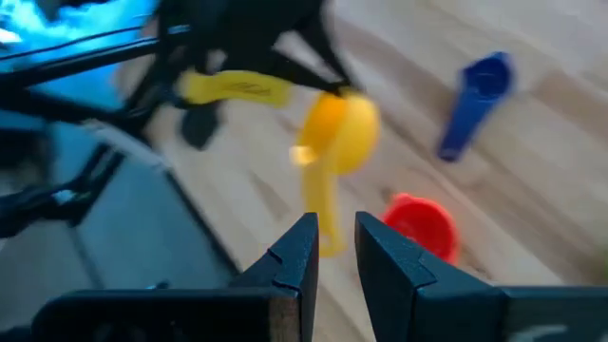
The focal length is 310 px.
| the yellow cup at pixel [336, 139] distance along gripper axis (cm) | 12 |
